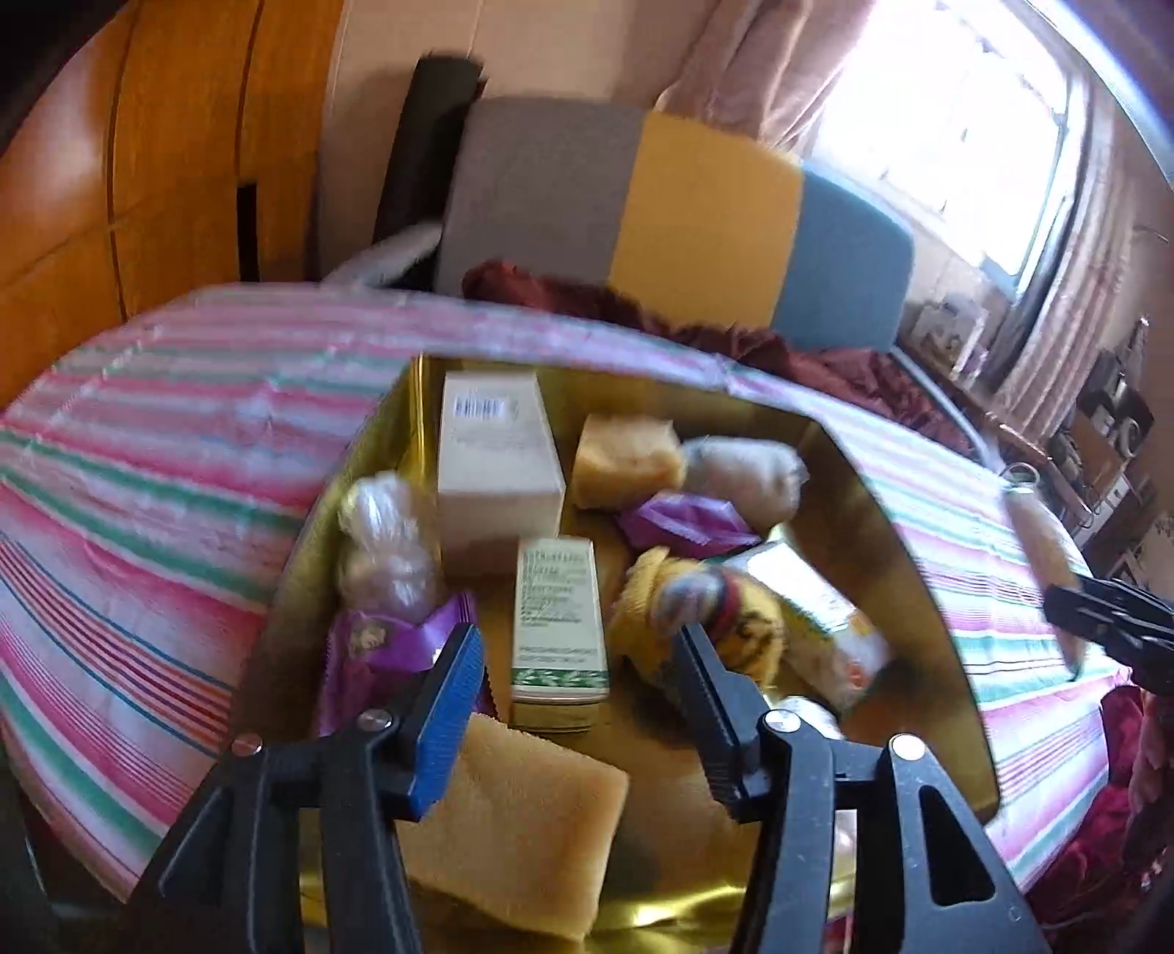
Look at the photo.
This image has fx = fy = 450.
Would turning the camera to the right make the gold box at [871, 550] drift toward the edge of the frame? Answer: no
Would it be wrong to say the part of the gold box at [871, 550] is in the left half of the picture? Answer: yes
